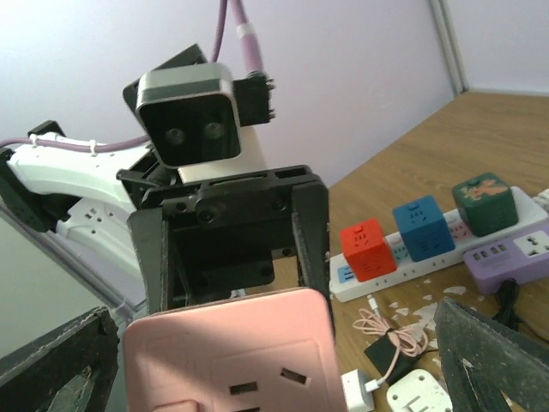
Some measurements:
Someone wants to drag the block near (485, 201) to the cube near (366, 252). Do they drag it right or left in the picture?
1. right
2. left
2. left
Going by the photo, to move the cube near (366, 252) to where the purple power strip is, would you go right or left?
1. left
2. right
2. right
Is the cube near (366, 252) too wide for the robot's fingers, which open to 10 cm?
1. No
2. Yes
1. No
